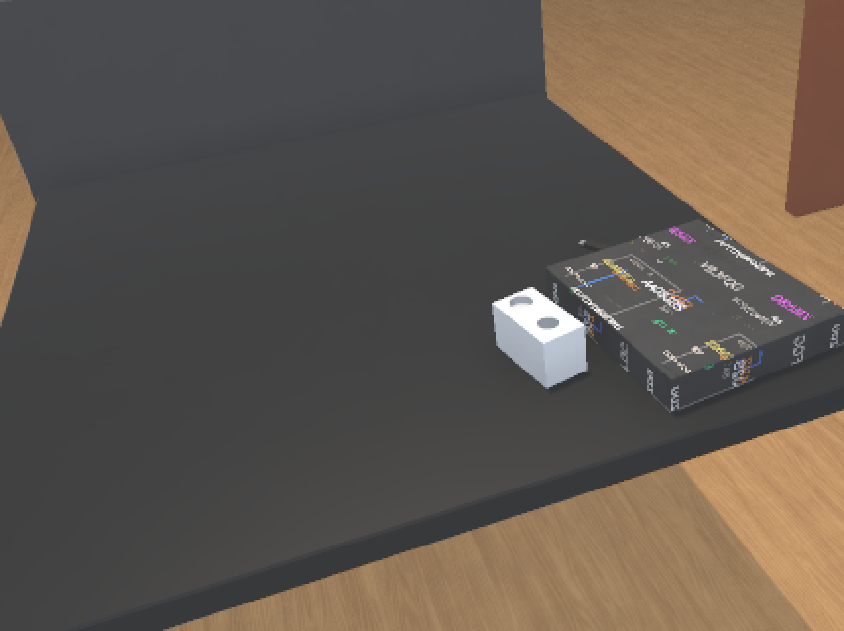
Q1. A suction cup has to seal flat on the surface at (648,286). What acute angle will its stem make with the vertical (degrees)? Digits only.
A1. 0

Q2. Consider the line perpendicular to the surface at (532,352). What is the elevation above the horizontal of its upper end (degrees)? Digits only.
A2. 0

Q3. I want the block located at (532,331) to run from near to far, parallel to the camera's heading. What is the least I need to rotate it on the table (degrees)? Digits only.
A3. 22

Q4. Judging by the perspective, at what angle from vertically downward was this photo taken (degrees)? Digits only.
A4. 58

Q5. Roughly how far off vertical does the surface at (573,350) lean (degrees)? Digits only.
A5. 0

